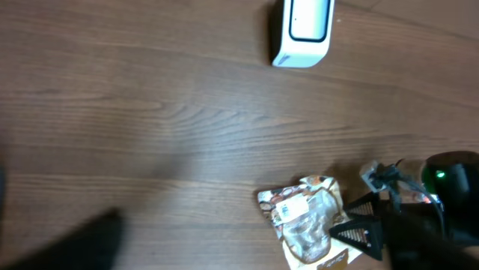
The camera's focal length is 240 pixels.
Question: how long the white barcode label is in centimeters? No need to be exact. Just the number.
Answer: 5

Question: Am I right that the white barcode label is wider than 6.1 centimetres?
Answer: Nope.

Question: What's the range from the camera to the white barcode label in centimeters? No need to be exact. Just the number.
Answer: 41

